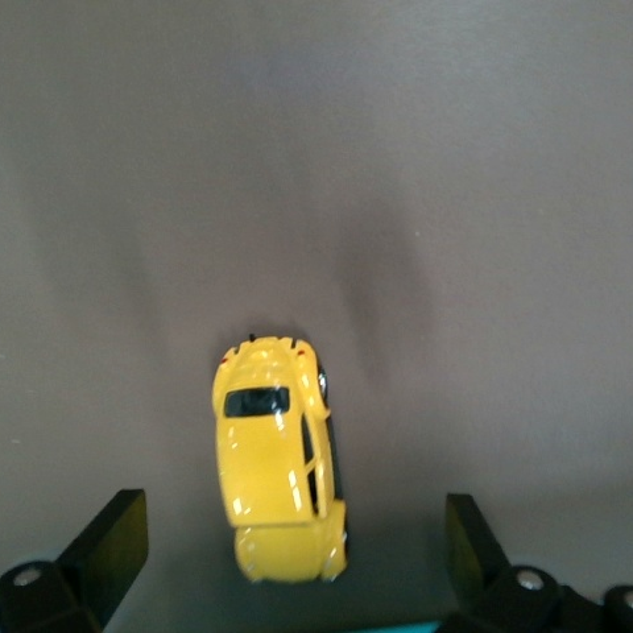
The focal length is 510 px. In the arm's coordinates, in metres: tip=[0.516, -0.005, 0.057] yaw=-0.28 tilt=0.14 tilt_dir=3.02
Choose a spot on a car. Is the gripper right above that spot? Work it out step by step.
Car: at (280, 487)
Spot straight below the gripper: (316, 463)
Offset right in the picture ≈ -0.013 m
Offset up in the picture ≈ -0.007 m
Picture right, in the arm's axes = (cos(yaw), sin(yaw)) = (cos(-0.28), sin(-0.28)) = (0.961, -0.276)
Picture up, in the arm's axes = (-sin(yaw), cos(yaw)) = (0.276, 0.961)
Move = offset right * picture right + offset up * picture up = -0.013 * (0.961, -0.276) + (-0.007) * (0.276, 0.961) = (-0.014, -0.003) m
New position = tip + move = (0.516, -0.005) + (-0.014, -0.003) = (0.502, -0.008) m
Distance to move = sqrt((-0.014)^2 + (-0.003)^2) = 0.014 m
Lined up (within 0.02 m)? 0.014 < 0.02, so yes
